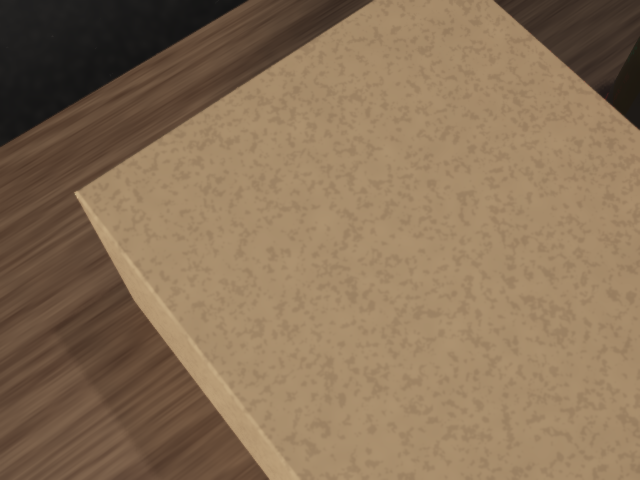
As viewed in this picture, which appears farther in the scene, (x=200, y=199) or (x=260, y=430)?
(x=200, y=199)

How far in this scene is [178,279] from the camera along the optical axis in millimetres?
212

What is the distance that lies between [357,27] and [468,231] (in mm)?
72

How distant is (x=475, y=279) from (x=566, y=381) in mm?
33

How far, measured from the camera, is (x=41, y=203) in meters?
0.316

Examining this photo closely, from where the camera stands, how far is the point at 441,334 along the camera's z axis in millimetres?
207

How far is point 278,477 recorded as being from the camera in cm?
23.4

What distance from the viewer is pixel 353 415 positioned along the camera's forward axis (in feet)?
0.650

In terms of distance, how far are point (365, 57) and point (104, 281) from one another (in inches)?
5.10

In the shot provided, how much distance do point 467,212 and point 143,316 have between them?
0.434ft

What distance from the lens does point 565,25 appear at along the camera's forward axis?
353 mm

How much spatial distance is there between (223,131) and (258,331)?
2.33 inches

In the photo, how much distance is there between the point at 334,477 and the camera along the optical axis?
192 millimetres

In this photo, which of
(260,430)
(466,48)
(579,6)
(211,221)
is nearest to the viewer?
(260,430)

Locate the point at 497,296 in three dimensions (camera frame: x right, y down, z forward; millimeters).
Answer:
(45, 14, 211)

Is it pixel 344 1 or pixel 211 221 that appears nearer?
pixel 211 221

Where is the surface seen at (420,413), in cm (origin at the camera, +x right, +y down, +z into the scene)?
(2.4, 4.1, 19.8)

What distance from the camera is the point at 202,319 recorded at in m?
0.208

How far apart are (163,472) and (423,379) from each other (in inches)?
4.49

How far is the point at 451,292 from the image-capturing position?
0.693 ft

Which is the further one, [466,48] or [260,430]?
[466,48]

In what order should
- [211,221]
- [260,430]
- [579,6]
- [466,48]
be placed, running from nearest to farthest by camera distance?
[260,430], [211,221], [466,48], [579,6]

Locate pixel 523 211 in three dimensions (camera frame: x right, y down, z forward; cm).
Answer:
(5.4, -0.8, 22.1)
